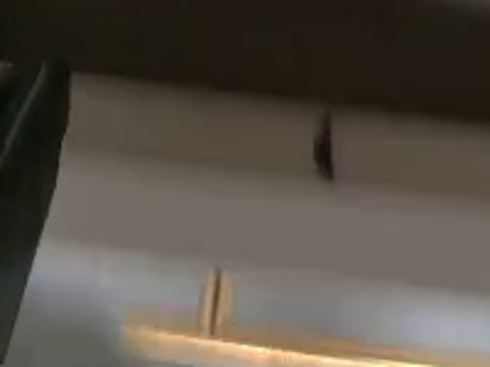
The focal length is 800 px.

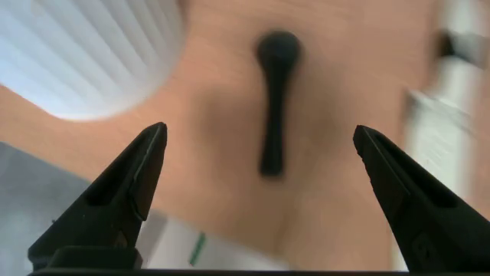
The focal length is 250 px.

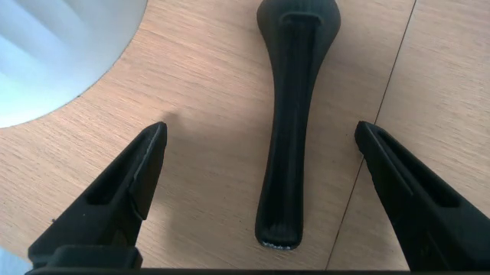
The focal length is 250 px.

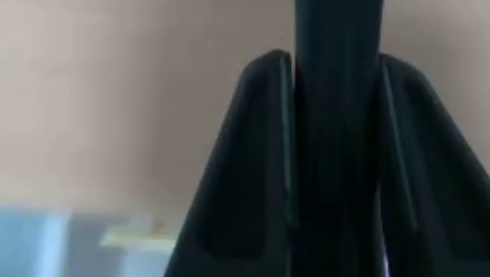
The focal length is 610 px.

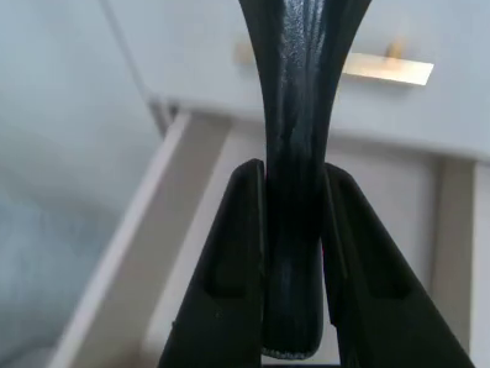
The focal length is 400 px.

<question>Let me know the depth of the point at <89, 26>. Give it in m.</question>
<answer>0.342</answer>
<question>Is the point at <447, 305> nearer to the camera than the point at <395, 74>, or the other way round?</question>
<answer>point at <395, 74></answer>
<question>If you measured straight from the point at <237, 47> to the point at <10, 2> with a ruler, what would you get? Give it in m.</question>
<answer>0.196</answer>
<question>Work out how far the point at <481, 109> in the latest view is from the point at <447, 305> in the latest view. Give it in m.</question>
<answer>0.198</answer>
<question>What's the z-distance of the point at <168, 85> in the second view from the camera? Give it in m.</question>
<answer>0.241</answer>
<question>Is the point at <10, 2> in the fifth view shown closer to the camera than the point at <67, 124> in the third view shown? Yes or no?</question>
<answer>no</answer>
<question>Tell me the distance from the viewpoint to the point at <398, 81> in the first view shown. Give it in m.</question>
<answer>0.314</answer>
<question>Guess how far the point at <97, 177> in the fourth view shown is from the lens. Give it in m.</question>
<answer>0.197</answer>
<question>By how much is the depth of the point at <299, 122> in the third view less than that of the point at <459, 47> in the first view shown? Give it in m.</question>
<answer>0.196</answer>
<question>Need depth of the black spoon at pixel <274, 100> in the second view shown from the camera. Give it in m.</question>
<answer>0.223</answer>
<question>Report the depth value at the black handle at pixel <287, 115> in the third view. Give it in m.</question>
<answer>0.116</answer>
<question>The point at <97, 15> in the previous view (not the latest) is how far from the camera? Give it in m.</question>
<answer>0.211</answer>
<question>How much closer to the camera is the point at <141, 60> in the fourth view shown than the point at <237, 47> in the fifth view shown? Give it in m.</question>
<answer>0.111</answer>
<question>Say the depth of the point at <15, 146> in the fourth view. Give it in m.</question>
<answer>0.203</answer>
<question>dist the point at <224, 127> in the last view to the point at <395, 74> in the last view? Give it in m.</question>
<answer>0.302</answer>
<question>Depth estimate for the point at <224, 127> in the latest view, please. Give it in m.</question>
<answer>0.551</answer>
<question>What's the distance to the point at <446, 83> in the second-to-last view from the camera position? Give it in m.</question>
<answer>0.190</answer>
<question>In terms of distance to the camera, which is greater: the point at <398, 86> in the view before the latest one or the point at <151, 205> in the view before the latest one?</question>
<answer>point at <151, 205> in the view before the latest one</answer>
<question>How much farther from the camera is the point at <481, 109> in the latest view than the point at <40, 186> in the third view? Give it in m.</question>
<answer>0.170</answer>
